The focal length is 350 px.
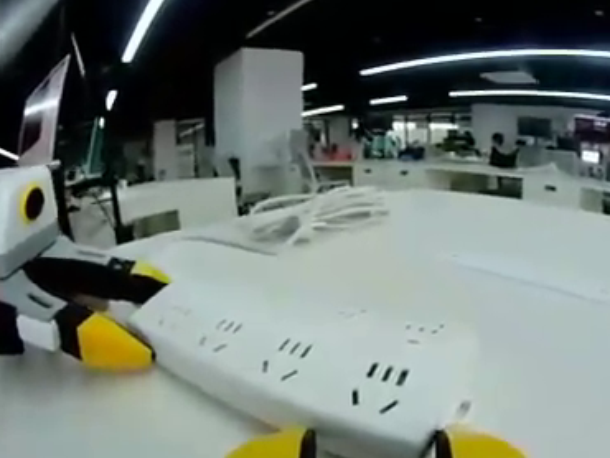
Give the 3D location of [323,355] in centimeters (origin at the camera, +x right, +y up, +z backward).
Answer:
(0.8, -5.8, -15.5)

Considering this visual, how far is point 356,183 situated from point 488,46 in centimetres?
289.3

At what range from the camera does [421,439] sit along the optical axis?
101mm

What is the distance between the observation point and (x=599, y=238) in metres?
0.40

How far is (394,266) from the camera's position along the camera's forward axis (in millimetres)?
337

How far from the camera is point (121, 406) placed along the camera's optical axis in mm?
161

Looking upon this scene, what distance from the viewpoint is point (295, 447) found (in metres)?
0.09

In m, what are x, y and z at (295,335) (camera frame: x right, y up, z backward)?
(-0.006, -0.053, -0.171)

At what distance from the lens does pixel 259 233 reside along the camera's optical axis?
1.587 ft

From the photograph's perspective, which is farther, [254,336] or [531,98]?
[531,98]

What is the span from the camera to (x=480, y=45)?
3.84 meters

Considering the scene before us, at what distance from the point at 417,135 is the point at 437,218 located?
502.4 centimetres

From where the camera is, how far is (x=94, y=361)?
177 mm

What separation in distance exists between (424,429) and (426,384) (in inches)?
0.90

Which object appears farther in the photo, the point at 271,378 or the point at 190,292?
the point at 190,292

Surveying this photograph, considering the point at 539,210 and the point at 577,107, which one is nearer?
the point at 539,210

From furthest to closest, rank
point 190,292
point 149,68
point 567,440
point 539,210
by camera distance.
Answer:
point 149,68, point 539,210, point 190,292, point 567,440

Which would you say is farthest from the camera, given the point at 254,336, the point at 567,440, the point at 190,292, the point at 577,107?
the point at 577,107

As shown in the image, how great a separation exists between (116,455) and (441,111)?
5.72 meters

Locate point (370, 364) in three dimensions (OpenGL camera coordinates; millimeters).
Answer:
(27, -59, -142)

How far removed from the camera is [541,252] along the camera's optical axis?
34.6 cm

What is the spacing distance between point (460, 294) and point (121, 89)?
603.0 cm

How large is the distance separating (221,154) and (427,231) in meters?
4.74
